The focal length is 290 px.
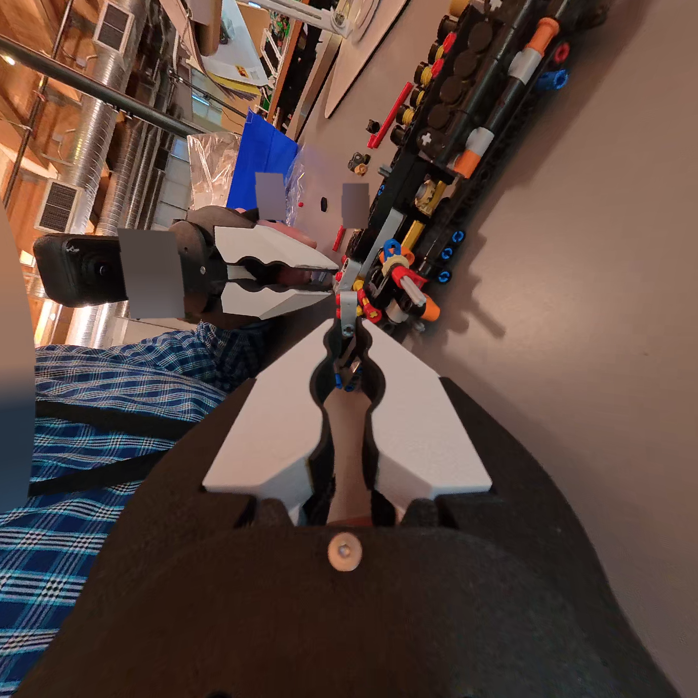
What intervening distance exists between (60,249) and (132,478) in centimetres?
15.7

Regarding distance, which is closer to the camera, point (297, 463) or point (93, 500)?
point (297, 463)

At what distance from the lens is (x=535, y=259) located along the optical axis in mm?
103

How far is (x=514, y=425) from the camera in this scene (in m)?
0.098

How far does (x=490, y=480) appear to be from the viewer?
6.5 centimetres

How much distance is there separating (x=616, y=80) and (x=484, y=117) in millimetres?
37

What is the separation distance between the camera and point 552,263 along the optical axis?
0.321 feet

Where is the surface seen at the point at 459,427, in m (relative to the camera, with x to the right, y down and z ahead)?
(0.029, 0.021, 0.078)

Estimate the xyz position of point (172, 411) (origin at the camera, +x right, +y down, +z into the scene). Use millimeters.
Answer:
(-168, 60, 279)

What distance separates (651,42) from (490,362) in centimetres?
10.4

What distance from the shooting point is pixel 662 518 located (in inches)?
2.56

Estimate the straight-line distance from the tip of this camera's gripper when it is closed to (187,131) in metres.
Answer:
1.273

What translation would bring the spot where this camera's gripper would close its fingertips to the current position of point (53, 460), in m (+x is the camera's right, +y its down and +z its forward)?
(-0.202, 0.091, 0.048)

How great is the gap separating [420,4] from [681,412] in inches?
12.74

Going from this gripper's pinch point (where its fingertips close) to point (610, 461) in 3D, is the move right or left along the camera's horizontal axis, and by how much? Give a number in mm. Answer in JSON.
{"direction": "right", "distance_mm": 66}

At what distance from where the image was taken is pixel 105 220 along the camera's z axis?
4.947 metres

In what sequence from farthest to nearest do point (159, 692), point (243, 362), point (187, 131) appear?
point (187, 131)
point (243, 362)
point (159, 692)

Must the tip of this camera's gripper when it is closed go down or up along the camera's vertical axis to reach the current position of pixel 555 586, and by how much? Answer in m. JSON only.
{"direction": "down", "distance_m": 0.054}

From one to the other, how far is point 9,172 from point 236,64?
217.92 inches

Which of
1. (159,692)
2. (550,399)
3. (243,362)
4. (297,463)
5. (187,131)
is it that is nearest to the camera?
(159,692)

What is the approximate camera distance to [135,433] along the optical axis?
0.241m

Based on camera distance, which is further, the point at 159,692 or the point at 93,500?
the point at 93,500

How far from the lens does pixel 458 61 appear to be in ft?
0.348

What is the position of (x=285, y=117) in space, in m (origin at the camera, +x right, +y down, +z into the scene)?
(-0.484, -1.753, 2.223)

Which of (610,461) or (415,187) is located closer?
(610,461)

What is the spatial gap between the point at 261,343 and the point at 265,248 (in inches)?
10.08

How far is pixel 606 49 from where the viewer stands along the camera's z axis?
96 mm
